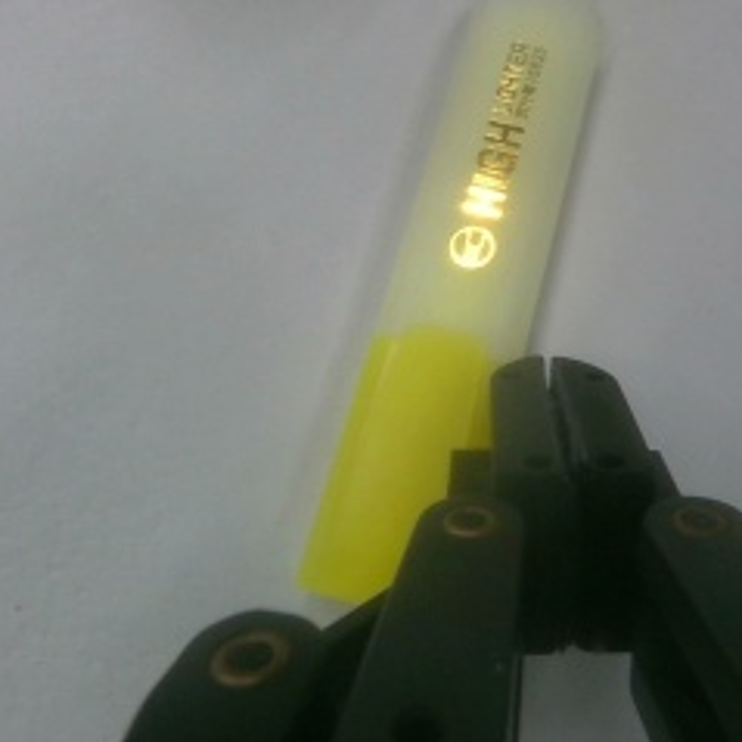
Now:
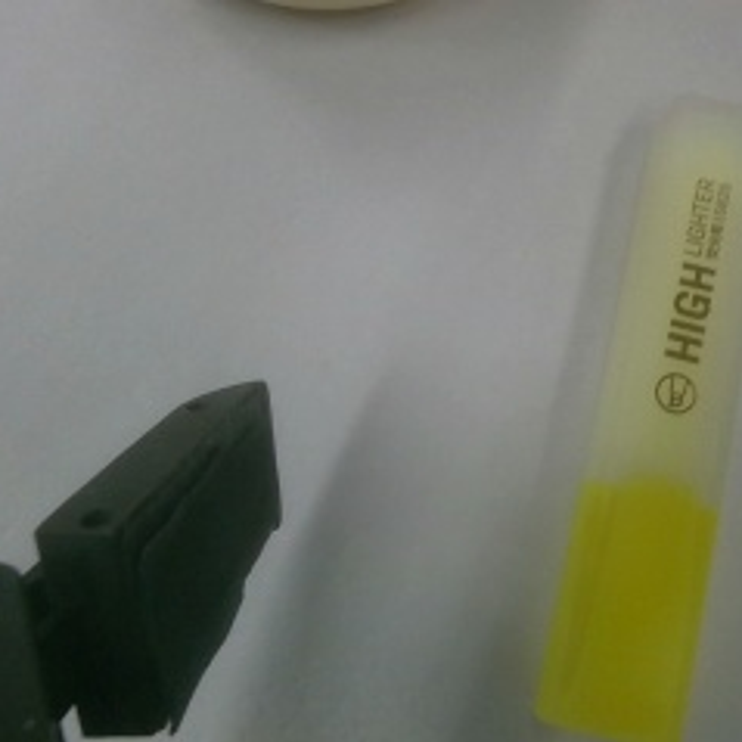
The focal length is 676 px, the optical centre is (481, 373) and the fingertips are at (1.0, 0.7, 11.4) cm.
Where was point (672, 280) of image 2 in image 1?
[476, 140]
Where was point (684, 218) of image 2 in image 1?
[494, 80]
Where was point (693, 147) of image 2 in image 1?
[511, 17]
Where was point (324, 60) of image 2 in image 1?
out of view
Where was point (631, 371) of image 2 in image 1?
[428, 224]
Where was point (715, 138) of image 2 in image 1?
[535, 9]
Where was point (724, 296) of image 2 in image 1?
[532, 159]
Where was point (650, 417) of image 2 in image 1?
[442, 270]
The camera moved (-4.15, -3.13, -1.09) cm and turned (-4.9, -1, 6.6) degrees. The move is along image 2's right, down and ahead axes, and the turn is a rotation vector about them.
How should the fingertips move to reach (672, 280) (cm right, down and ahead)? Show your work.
In image 1: (476, 140)
Lens distortion: small
With the camera's turn undone = (476, 140) rotated by (4.9, 1, -6.6) degrees = (457, 75)
Shift in x = 457 - 672 = -215 px
Pixels from centre = 457 - 481 = -24 px
Depth = (focal length * move right - pixels from centre * move ahead) / shift = (676 * (-4.15) - (-24) * (-1.09)) / (-215) = (-2805.4 - 26.16) / (-215) = -2831.56 / (-215) = 13.2 cm
Right of the camera = (x - centre x) * depth / focal length = (672 - 481) * 13.2 / 676 = 3.7 cm
Down from the camera = (y - centre y) * depth / focal length = (280 - 373) * 13.2 / 676 = -1.8 cm
Offset = (right, down, depth) - fingertips = (3.7, -1.8, 13.2) - (1.0, 0.7, 11.4) = (2.7, -2.5, 1.8) cm
If I closed now, would that point be between the fingertips? no
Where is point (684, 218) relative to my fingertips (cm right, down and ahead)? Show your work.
In image 1: (494, 80)
Lens distortion: small
With the camera's turn undone = (494, 80) rotated by (4.9, 1, -6.6) degrees = (468, 8)
Shift in x = 468 - 684 = -216 px
Pixels from centre = 468 - 481 = -13 px
Depth = (focal length * move right - pixels from centre * move ahead) / shift = (676 * (-4.15) - (-13) * (-1.09)) / (-216) = (-2805.4 - 14.17) / (-216) = -2819.57 / (-216) = 13.1 cm
Right of the camera = (x - centre x) * depth / focal length = (684 - 481) * 13.1 / 676 = 3.9 cm
Down from the camera = (y - centre y) * depth / focal length = (218 - 373) * 13.1 / 676 = -3.0 cm
Offset = (right, down, depth) - fingertips = (3.9, -3.0, 13.1) - (1.0, 0.7, 11.4) = (2.9, -3.7, 1.7) cm
If I closed now, would that point be between the fingertips? no
